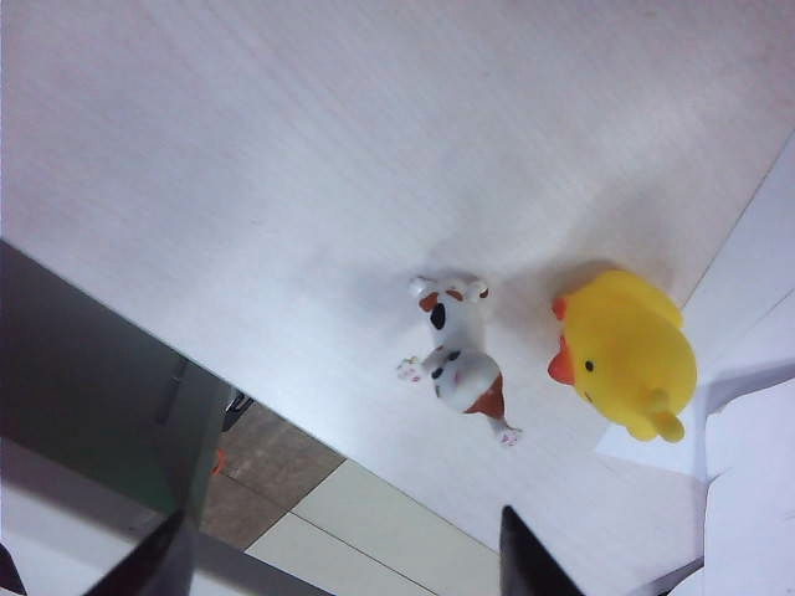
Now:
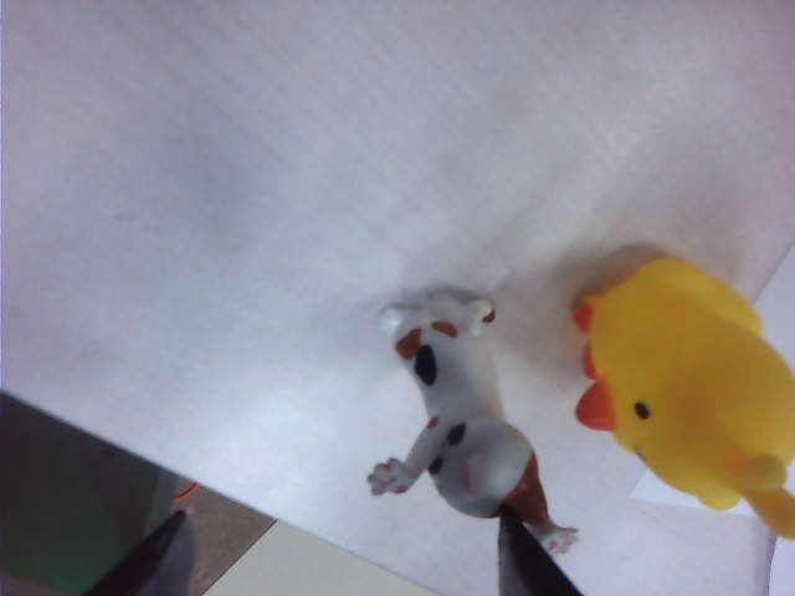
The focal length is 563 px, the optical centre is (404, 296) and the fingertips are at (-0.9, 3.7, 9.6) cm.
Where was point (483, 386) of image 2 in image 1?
[475, 333]
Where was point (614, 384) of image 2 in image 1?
[573, 350]
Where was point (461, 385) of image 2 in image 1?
[460, 330]
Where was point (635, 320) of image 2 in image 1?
[593, 311]
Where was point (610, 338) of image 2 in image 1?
[574, 319]
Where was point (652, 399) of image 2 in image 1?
[596, 358]
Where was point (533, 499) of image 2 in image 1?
[496, 403]
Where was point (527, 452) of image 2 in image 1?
[496, 371]
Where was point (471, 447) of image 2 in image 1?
[461, 362]
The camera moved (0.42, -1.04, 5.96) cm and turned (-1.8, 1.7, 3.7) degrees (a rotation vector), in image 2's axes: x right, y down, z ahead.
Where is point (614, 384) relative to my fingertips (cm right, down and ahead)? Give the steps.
Same point in image 1: (573, 350)
Lens distortion: small
Corrected for the turn = (573, 350) rotated by (1.8, -1.7, -3.7) degrees = (557, 321)
Shift in y = 321 - 384 = -63 px
Pixels from centre = 321 - 296 = 25 px
Depth = (focal length * move down - pixels from centre * move ahead) / shift = (563 * (-1.04) - 25 * 5.96) / (-63) = (-585.52 - 149) / (-63) = -734.52 / (-63) = 11.7 cm
Right of the camera = (x - centre x) * depth / focal length = (614 - 404) * 11.7 / 563 = 4.4 cm
Down from the camera = (y - centre y) * depth / focal length = (384 - 296) * 11.7 / 563 = 1.8 cm
From the fingertips = (right, down, depth) - fingertips = (4.4, 1.8, 11.7) - (-0.9, 3.7, 9.6) = (5.3, -1.9, 2.1) cm
Between the fingers? no
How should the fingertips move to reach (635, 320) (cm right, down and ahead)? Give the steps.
Same point in image 1: (593, 311)
Lens distortion: small
Corrected for the turn = (593, 311) rotated by (1.8, -1.7, -3.7) degrees = (575, 282)
Shift in x = 575 - 635 = -60 px
Pixels from centre = 575 - 404 = 171 px
Depth = (focal length * move right - pixels from centre * move ahead) / shift = (563 * 0.42 - 171 * 5.96) / (-60) = (236.46 - 1019.16) / (-60) = -782.7 / (-60) = 13.0 cm
Right of the camera = (x - centre x) * depth / focal length = (635 - 404) * 13.0 / 563 = 5.3 cm
Down from the camera = (y - centre y) * depth / focal length = (320 - 296) * 13.0 / 563 = 0.6 cm
From the fingertips = (right, down, depth) - fingertips = (5.3, 0.6, 13.0) - (-0.9, 3.7, 9.6) = (6.2, -3.1, 3.4) cm
Between the fingers? no
